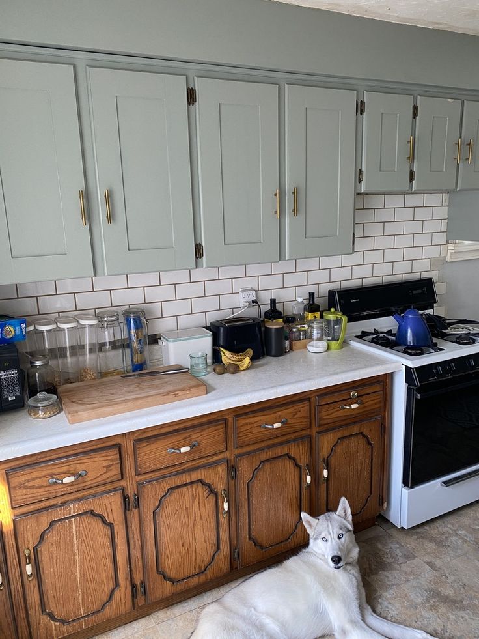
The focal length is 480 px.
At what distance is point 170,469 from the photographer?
1.95 metres

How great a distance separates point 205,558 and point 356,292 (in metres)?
1.69

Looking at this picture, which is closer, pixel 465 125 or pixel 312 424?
pixel 312 424

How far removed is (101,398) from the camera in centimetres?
192

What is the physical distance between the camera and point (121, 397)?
6.34 feet

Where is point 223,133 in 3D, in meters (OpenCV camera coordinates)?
(-0.07, -0.81, 2.11)

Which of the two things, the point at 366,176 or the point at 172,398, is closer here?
the point at 172,398

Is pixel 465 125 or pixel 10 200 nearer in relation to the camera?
pixel 10 200

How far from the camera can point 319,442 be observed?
228cm

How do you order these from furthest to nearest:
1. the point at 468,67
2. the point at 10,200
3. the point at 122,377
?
the point at 468,67, the point at 122,377, the point at 10,200

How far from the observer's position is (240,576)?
2242 mm

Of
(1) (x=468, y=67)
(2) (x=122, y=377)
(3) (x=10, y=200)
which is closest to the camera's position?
(3) (x=10, y=200)

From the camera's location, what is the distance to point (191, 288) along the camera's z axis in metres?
2.54

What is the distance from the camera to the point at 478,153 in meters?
2.78

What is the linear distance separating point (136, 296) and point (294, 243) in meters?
0.82

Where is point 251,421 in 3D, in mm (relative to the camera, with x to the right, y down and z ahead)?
(52, 441, 2088)

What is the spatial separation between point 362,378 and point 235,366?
2.01ft

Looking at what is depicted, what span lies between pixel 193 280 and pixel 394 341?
3.81ft

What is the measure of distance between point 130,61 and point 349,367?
163 cm

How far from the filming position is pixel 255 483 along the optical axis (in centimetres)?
214

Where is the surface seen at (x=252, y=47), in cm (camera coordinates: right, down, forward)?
(5, -116, 206)

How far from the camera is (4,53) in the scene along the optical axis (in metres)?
1.71

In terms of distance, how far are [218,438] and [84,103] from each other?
1422 millimetres
